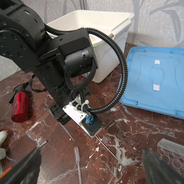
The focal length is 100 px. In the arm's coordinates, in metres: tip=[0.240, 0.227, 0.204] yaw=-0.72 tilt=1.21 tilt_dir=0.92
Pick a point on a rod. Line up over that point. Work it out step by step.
Rod: at (109, 150)
Where the gripper would land: (103, 177)
Error right in the picture ~ 0.021 m
Error up in the picture ~ 0.052 m
Picture right, in the arm's axes = (cos(yaw), sin(yaw)) = (cos(-0.72), sin(-0.72)) = (0.752, -0.659)
Picture up, in the arm's axes = (-sin(yaw), cos(yaw)) = (0.659, 0.752)
Move = error right * picture right + error up * picture up = 0.021 * (0.752, -0.659) + 0.052 * (0.659, 0.752) = (0.050, 0.025) m
Goal = tip + move = (0.240, 0.227) + (0.050, 0.025) = (0.290, 0.252) m
Distance to move = sqrt(0.050**2 + 0.025**2) = 0.056 m
Already lined up (within 0.02 m)? 0.056 >= 0.02, so no
